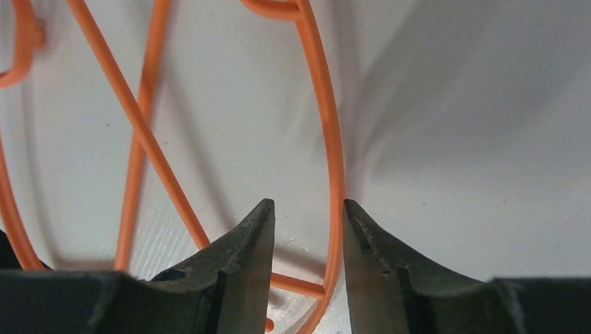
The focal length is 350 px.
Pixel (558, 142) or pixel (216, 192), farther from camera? pixel (216, 192)
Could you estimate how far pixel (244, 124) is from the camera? 0.172 meters
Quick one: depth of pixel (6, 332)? 0.031 meters
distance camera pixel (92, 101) 0.197 meters
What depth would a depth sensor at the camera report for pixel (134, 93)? 0.187 meters
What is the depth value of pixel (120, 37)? 0.180 meters
